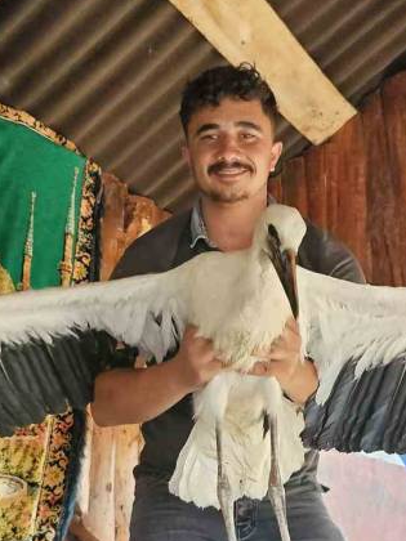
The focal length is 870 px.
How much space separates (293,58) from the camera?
366cm

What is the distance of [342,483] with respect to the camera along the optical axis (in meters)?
6.91

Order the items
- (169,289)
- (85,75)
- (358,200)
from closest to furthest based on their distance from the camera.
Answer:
1. (169,289)
2. (85,75)
3. (358,200)

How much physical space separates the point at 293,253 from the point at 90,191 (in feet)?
5.05

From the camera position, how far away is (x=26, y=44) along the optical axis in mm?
3211

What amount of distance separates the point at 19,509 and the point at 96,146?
59.3 inches

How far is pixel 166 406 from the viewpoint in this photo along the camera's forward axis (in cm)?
243

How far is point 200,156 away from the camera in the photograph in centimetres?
268

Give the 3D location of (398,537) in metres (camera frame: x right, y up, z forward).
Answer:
(1.69, -2.31, 7.38)

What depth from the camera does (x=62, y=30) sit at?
3164 millimetres

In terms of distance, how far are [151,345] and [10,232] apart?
2.88ft

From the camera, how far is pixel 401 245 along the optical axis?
3.87 meters

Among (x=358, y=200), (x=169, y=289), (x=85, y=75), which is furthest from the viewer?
(x=358, y=200)

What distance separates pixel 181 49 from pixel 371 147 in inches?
43.9

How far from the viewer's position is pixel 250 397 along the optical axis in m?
2.58

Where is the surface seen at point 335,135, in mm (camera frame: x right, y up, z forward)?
(635, 642, 4130)

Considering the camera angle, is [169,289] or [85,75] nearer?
[169,289]

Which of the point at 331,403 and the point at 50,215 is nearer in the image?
the point at 331,403

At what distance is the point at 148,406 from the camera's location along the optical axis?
244 cm

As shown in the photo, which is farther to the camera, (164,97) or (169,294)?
(164,97)

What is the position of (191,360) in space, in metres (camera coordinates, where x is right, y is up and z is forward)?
(-0.03, -0.24, 2.35)

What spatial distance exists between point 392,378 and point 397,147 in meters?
1.57

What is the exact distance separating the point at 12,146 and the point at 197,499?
5.31 feet
